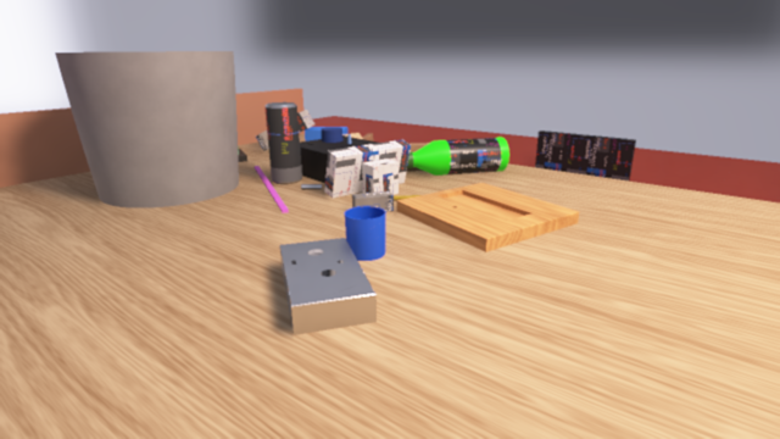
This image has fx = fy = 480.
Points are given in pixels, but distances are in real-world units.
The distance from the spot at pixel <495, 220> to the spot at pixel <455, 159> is 26.9 cm.
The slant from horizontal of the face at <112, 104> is 86°.
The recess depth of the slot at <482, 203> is 0.7 cm.
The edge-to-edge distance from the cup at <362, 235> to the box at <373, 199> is 11.2 cm.
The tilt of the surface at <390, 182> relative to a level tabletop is 90°.
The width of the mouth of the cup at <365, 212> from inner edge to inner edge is 4.3 cm.
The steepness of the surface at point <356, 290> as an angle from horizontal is 2°.
